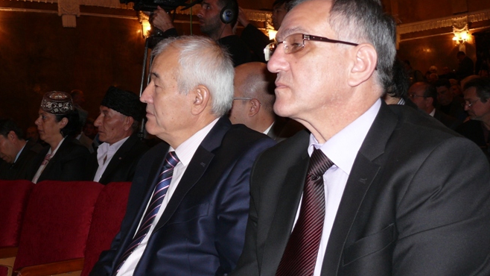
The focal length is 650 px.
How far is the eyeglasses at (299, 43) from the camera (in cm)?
112.6
